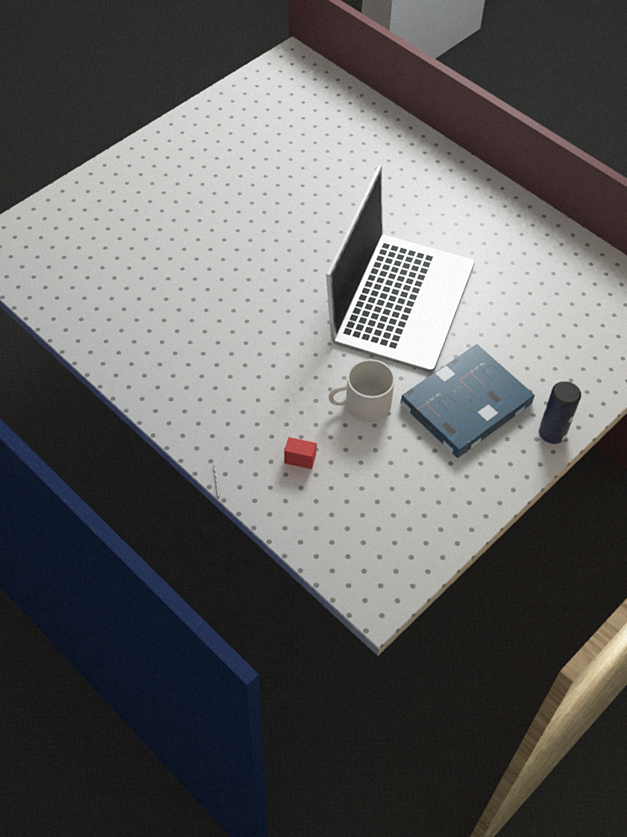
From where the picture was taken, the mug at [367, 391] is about 213 centimeters away.
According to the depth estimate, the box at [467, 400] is 209 centimeters from the camera.
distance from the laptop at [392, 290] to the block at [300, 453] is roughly 46 centimeters
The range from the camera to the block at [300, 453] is 200 centimeters.
